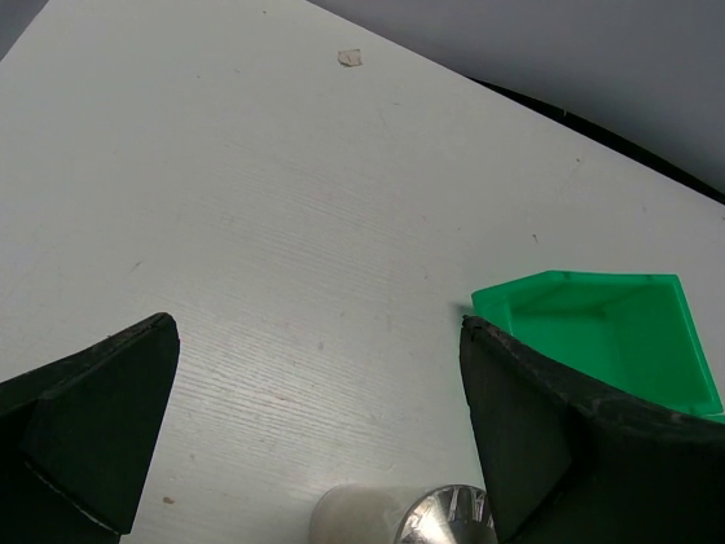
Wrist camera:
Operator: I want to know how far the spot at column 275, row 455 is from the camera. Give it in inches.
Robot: 14 in or so.
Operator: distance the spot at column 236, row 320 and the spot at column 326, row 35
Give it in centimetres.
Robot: About 32 cm, straight-line.
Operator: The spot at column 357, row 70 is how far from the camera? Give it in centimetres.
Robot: The depth is 53 cm.
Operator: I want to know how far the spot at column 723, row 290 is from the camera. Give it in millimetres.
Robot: The camera is 604 mm from the spot at column 723, row 290.
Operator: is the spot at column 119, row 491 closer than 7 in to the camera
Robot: yes
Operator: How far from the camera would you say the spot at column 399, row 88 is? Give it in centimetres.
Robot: Roughly 54 cm from the viewpoint.
